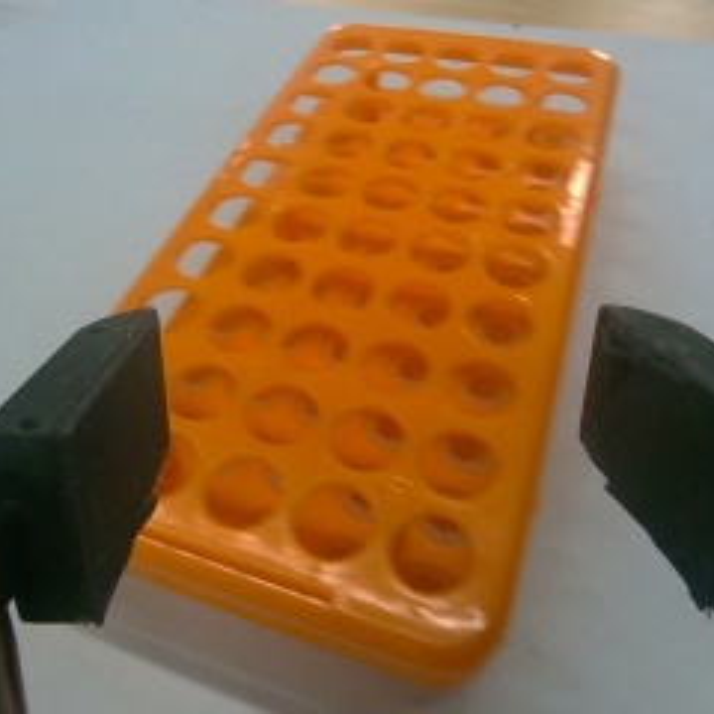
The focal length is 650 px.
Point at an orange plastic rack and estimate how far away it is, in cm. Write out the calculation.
Position in the image: (358, 281)
Endpoints: (131, 294), (555, 376)
Size in the image = √((555 − 131)² + (376 − 294)²) = 432 px
Real size ≈ 12.1 cm
Depth = focal length × real size ÷ size in the image = 650 × 12.1 ÷ 432 = 18.2 cm
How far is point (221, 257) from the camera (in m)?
0.20
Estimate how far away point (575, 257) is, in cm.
18.9
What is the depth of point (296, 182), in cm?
21.8
